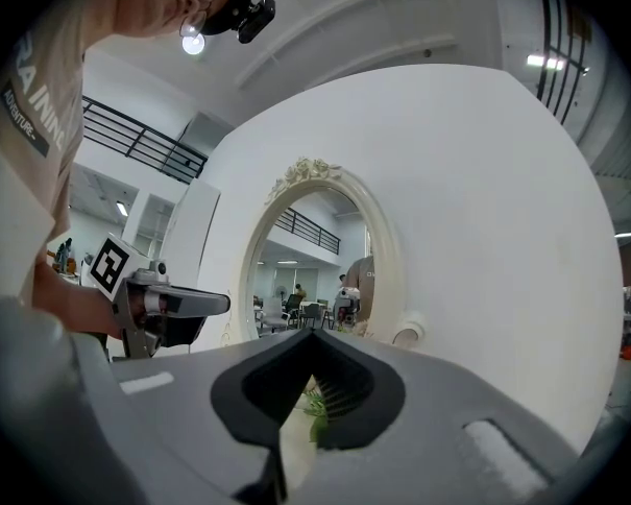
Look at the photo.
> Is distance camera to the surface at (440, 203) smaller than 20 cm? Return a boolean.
False
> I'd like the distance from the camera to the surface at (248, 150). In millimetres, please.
About 1021 mm
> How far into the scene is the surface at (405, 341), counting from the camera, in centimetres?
About 20.7 cm
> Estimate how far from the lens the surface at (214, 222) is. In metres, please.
About 1.034 m
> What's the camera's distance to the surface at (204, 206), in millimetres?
About 1061 mm
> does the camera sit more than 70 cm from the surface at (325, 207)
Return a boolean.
False
